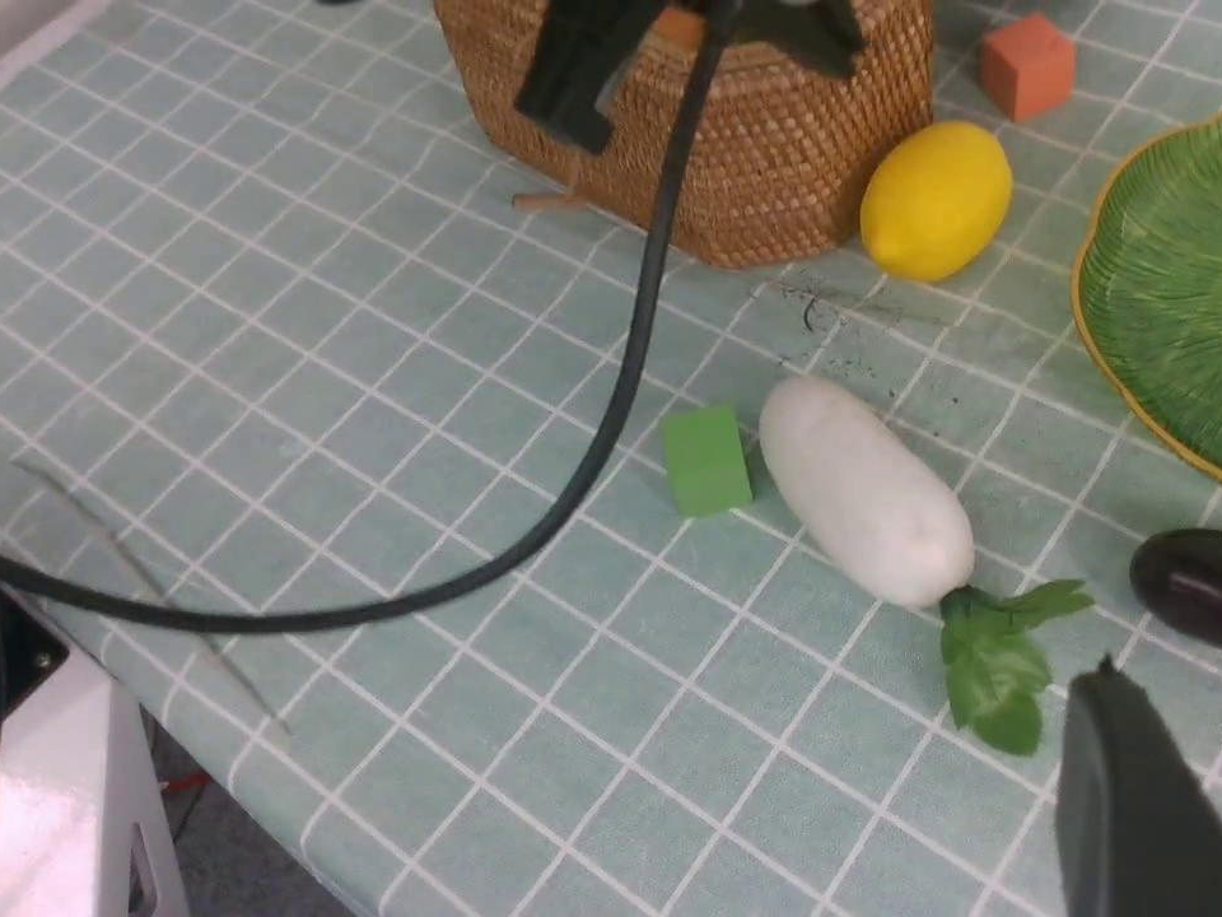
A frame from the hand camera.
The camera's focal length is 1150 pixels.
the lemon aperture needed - 0.081 m.
